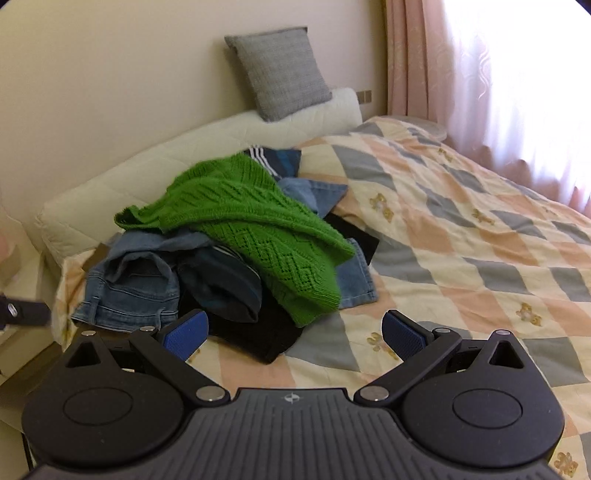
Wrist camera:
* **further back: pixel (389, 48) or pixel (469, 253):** Pixel (389, 48).
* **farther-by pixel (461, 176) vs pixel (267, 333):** 39.0 centimeters.
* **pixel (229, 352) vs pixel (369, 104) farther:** Pixel (369, 104).
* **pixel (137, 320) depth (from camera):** 40.0 centimeters.
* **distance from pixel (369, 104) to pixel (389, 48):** 42.8 centimeters.
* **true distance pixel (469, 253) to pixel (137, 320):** 74.2 centimeters.
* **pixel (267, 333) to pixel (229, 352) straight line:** 7.3 centimeters.
